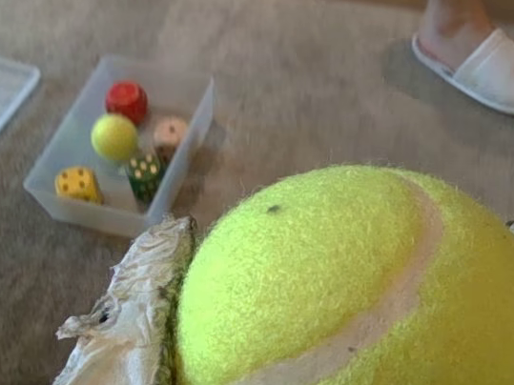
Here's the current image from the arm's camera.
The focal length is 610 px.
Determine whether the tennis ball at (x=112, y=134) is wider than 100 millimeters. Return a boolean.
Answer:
False
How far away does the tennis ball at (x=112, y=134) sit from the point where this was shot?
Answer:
About 87.8 centimeters from the camera.
